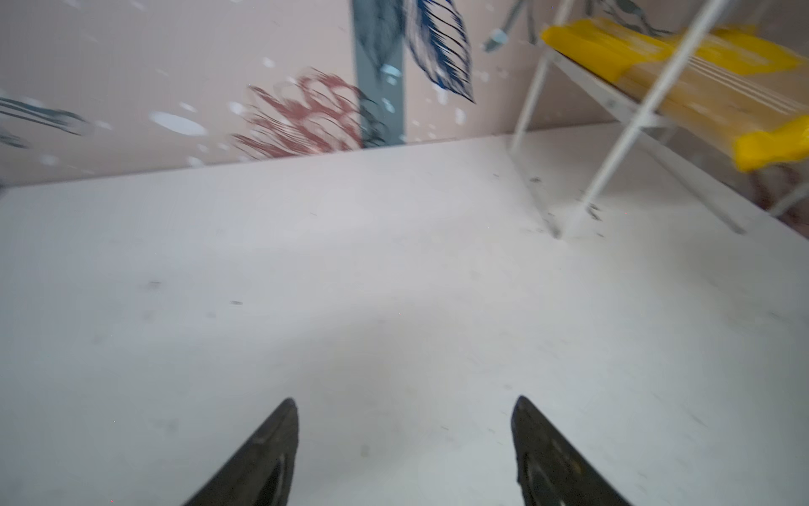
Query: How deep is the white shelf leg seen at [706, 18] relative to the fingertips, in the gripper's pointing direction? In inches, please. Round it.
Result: about 8 inches
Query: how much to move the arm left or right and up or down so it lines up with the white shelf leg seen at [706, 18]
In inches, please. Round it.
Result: 9 inches to the right, then 5 inches up
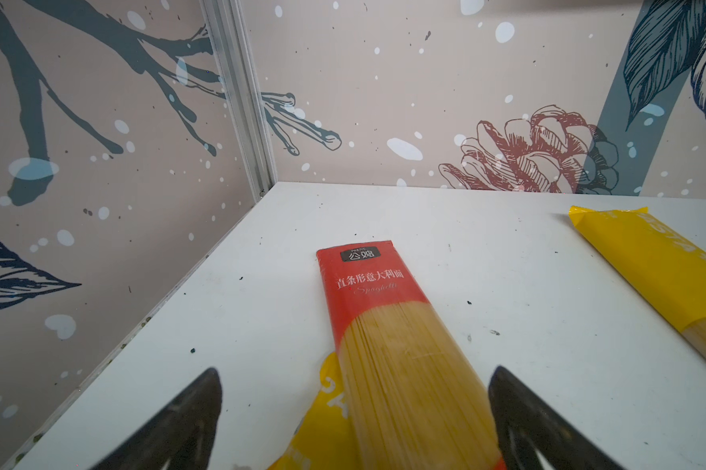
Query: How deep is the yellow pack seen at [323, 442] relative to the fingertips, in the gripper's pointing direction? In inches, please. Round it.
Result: about 1 inch
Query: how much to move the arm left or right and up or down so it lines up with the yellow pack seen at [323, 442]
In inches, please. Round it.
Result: 1 inch to the left, then 3 inches down
